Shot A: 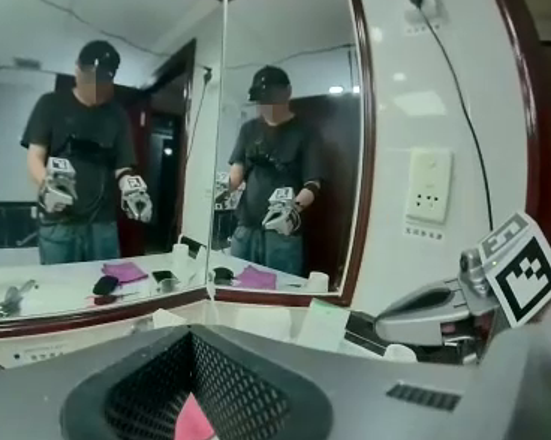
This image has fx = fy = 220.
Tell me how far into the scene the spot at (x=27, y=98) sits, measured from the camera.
99.4 centimetres

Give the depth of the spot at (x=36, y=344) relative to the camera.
21.4 centimetres

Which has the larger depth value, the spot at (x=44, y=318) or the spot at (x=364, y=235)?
The spot at (x=364, y=235)

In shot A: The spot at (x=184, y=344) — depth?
9.2 centimetres

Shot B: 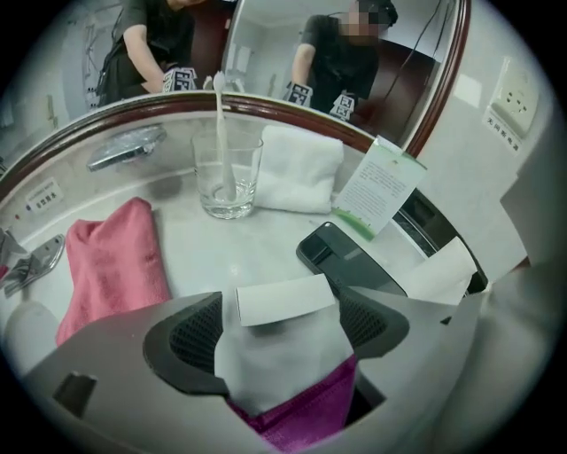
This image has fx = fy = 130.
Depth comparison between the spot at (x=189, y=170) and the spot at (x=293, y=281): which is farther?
The spot at (x=189, y=170)

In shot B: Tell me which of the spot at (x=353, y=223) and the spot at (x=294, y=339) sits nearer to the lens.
The spot at (x=294, y=339)

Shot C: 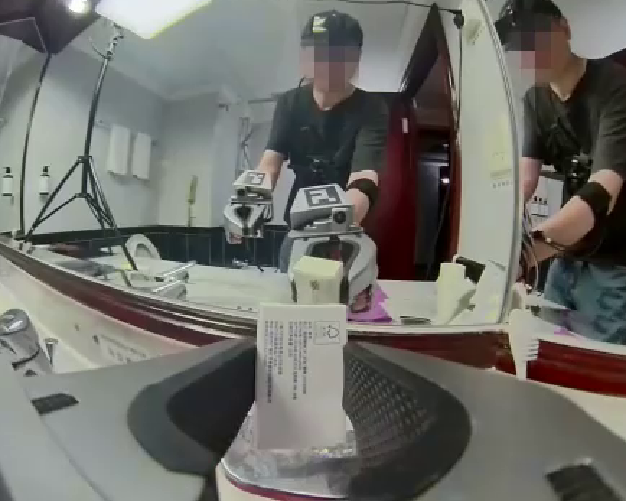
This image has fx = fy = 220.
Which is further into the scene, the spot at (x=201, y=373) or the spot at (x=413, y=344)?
The spot at (x=413, y=344)

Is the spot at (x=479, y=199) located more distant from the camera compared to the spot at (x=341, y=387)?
Yes

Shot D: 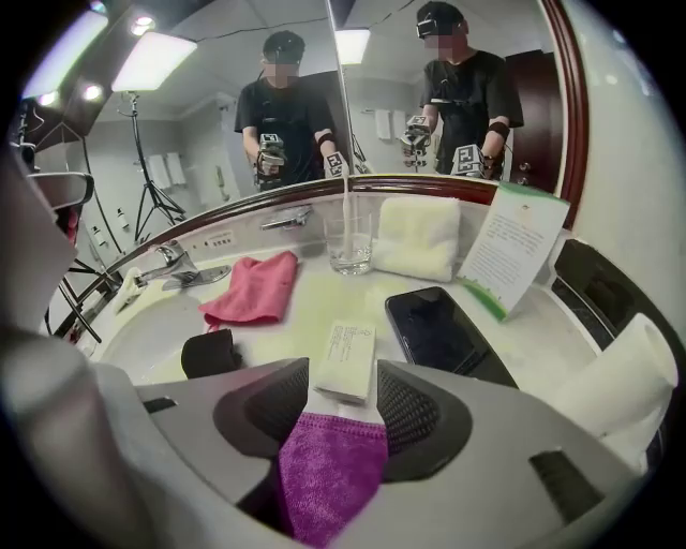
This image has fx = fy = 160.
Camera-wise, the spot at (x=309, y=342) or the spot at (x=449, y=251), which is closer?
The spot at (x=309, y=342)

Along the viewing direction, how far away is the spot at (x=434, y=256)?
21.1 centimetres

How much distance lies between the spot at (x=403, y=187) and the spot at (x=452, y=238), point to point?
11.9 centimetres

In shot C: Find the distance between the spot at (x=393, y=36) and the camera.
91.2 centimetres

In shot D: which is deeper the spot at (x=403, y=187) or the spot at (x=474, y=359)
The spot at (x=403, y=187)

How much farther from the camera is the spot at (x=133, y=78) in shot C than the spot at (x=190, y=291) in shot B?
98.6 centimetres

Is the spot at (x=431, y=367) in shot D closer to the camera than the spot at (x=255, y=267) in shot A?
Yes

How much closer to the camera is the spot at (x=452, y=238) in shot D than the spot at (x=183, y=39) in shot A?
81.6 centimetres

